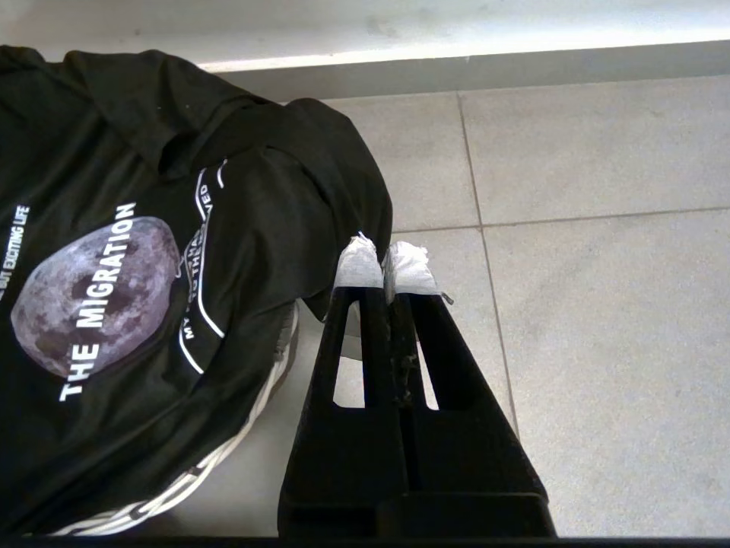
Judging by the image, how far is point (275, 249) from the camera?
250 millimetres

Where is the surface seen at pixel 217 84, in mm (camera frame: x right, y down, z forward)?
(-108, -137, 352)

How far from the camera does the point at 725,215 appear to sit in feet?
2.350

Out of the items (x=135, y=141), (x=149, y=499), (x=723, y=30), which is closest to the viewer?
(x=149, y=499)

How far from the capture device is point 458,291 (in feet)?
2.210

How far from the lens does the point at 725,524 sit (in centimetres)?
59.3

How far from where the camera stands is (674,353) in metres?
0.655

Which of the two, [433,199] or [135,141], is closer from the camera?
[135,141]

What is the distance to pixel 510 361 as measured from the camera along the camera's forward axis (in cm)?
64.7

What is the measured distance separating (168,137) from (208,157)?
0.040 metres

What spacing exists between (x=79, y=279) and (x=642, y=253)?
0.689 metres

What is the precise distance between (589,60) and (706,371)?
458mm

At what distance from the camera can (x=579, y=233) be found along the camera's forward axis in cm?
70.4

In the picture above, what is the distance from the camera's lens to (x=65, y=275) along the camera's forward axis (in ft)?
1.126

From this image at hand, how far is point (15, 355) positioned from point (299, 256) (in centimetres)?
22.3

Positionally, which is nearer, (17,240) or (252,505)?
(17,240)

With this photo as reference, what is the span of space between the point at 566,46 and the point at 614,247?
293mm

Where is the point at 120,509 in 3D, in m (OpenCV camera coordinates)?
(-0.149, 0.143, 0.289)

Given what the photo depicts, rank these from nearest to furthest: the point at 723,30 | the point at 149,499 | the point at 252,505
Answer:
the point at 149,499 → the point at 252,505 → the point at 723,30

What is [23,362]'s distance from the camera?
316 millimetres

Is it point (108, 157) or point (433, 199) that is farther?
point (433, 199)

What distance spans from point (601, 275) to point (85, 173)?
2.068ft

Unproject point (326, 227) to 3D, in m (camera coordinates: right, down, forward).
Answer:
(-0.021, -0.025, 0.265)
